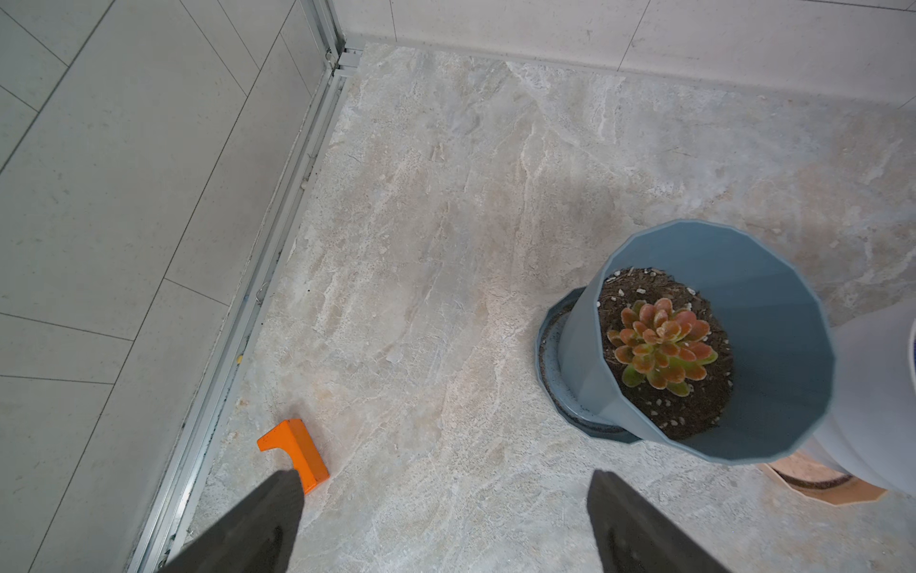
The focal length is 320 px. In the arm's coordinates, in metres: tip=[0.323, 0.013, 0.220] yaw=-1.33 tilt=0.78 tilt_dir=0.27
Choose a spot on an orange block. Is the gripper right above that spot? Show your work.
Orange block: at (287, 436)
Going straight down, the gripper lands at: (451, 434)
Error right in the image ≈ -0.139 m
Error up in the image ≈ 0.000 m
Image right, in the arm's axes = (cos(yaw), sin(yaw)) = (cos(-1.33), sin(-1.33)) = (0.238, -0.971)
Image up, in the arm's axes = (-sin(yaw), cos(yaw)) = (0.971, 0.238)
Move = error right × image right + error up × image up = -0.139 × (0.238, -0.971) + 0.000 × (0.971, 0.238) = (-0.033, 0.135) m
New position = tip + move = (0.323, 0.013) + (-0.033, 0.135) = (0.290, 0.148) m
Distance to move = √((-0.033)² + 0.135²) = 0.139 m
Lined up (within 0.02 m)? 0.139 ≥ 0.02, so no
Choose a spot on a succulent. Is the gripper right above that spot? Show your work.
Succulent: at (663, 351)
Going straight down, the gripper lands at: (451, 434)
Error right in the image ≈ 0.145 m
Error up in the image ≈ 0.054 m
Image right, in the arm's axes = (cos(yaw), sin(yaw)) = (cos(-1.33), sin(-1.33)) = (0.238, -0.971)
Image up, in the arm's axes = (-sin(yaw), cos(yaw)) = (0.971, 0.238)
Move = error right × image right + error up × image up = 0.145 × (0.238, -0.971) + 0.054 × (0.971, 0.238) = (0.087, -0.128) m
New position = tip + move = (0.323, 0.013) + (0.087, -0.128) = (0.410, -0.115) m
Distance to move = √(0.087² + (-0.128)²) = 0.155 m
Lined up (within 0.02 m)? 0.155 ≥ 0.02, so no
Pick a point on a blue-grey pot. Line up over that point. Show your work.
Blue-grey pot: at (768, 311)
Going straight down, the gripper lands at: (451, 434)
Error right in the image ≈ 0.218 m
Error up in the image ≈ 0.078 m
Image right, in the arm's axes = (cos(yaw), sin(yaw)) = (cos(-1.33), sin(-1.33)) = (0.238, -0.971)
Image up, in the arm's axes = (-sin(yaw), cos(yaw)) = (0.971, 0.238)
Move = error right × image right + error up × image up = 0.218 × (0.238, -0.971) + 0.078 × (0.971, 0.238) = (0.128, -0.193) m
New position = tip + move = (0.323, 0.013) + (0.128, -0.193) = (0.451, -0.180) m
Distance to move = √(0.128² + (-0.193)²) = 0.232 m
Lined up to begin with (within 0.02 m)? 0.232 ≥ 0.02, so no
